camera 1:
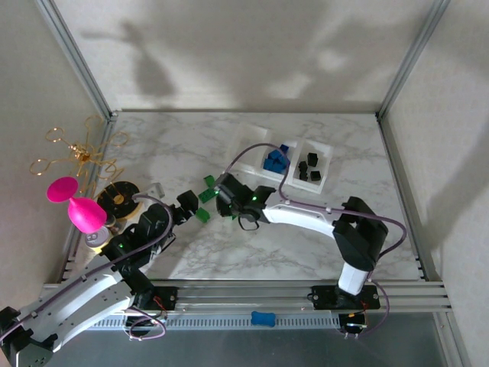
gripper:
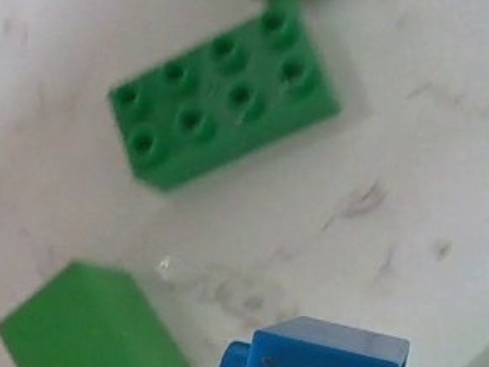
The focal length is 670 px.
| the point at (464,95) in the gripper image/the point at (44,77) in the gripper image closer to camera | the point at (464,95) in the gripper image |
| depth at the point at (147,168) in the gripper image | 0.20 m |
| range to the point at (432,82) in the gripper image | 0.20 m |
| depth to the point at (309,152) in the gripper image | 0.20 m |
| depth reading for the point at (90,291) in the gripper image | 0.18 m |
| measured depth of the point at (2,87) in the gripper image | 0.25 m |
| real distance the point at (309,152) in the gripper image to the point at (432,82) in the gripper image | 0.04 m |
